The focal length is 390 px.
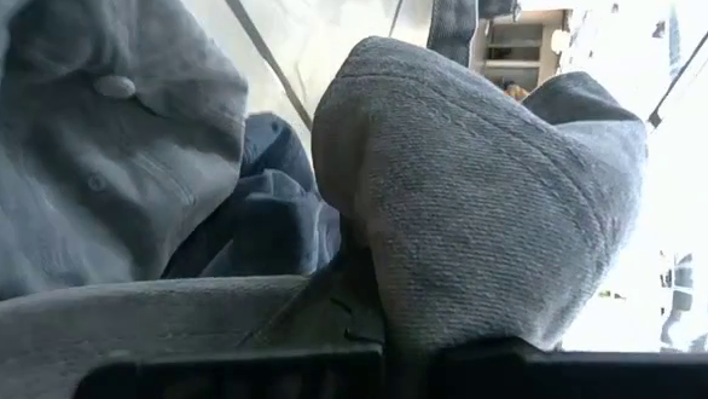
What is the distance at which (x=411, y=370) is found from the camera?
69mm

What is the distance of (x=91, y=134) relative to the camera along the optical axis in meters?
0.244

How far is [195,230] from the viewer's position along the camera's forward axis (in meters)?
0.320

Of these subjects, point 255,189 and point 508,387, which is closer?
point 508,387

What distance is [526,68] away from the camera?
12.156ft

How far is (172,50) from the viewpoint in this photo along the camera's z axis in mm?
257

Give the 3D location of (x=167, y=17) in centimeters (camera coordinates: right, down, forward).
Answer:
(-11.9, -11.6, 24.6)

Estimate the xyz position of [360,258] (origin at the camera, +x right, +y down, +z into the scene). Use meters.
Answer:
(0.001, 0.013, 0.090)

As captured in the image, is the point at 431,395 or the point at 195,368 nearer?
the point at 195,368

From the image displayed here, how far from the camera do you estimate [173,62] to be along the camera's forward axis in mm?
262

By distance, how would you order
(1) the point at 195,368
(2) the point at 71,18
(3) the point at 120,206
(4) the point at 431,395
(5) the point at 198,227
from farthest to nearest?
(5) the point at 198,227 → (3) the point at 120,206 → (2) the point at 71,18 → (4) the point at 431,395 → (1) the point at 195,368

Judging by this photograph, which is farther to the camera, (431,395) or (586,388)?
(431,395)

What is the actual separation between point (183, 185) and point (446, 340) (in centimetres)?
27.2

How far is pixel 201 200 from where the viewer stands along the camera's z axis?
0.305 meters

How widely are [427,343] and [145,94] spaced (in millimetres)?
265

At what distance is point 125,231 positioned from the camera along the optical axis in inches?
10.40

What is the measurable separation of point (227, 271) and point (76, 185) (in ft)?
0.415

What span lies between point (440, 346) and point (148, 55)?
265mm

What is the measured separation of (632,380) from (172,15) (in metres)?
0.288

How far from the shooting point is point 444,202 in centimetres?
7.9

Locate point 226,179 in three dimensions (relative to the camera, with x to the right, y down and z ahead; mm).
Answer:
(-106, -17, 324)

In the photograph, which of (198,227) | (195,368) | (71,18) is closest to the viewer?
(195,368)
